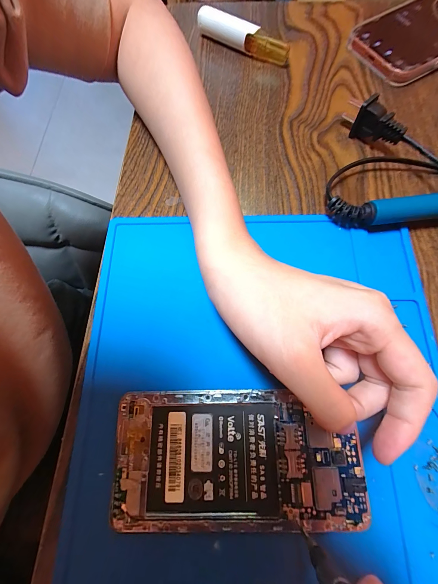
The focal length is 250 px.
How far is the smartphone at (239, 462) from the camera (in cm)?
14.4
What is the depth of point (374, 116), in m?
0.195
